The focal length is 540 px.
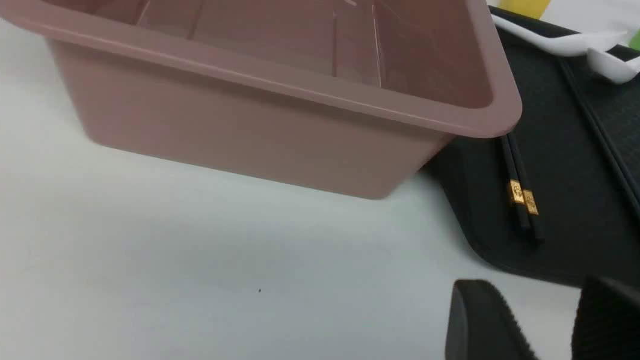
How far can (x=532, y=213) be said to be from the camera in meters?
0.33

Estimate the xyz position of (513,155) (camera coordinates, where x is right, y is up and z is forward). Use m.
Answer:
(0.131, 0.017, 0.368)

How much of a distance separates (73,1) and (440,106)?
183mm

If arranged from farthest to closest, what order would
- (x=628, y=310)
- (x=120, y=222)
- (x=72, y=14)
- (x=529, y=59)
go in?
(x=529, y=59), (x=120, y=222), (x=72, y=14), (x=628, y=310)

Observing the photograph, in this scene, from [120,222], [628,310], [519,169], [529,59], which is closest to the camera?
[628,310]

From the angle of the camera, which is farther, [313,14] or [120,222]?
[313,14]

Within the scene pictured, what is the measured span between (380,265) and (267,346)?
77 millimetres

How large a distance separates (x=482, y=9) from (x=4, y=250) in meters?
0.27

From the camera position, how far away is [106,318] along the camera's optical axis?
0.22m

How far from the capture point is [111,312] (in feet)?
0.72

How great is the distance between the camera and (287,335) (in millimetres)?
235

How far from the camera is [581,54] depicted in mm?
487

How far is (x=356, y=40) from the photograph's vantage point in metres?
0.42

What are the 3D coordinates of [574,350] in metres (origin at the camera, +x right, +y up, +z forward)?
(0.053, -0.036, 0.114)

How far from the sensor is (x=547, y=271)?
298mm

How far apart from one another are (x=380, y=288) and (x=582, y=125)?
25.5 cm

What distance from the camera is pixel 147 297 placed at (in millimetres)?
229

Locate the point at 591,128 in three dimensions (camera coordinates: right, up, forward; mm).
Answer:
(210, 40, 421)

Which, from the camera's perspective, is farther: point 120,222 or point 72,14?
point 120,222

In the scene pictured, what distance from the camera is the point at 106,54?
20.9cm

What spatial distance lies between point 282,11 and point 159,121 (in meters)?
0.20

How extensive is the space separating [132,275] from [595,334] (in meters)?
0.19

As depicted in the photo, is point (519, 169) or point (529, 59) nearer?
point (519, 169)
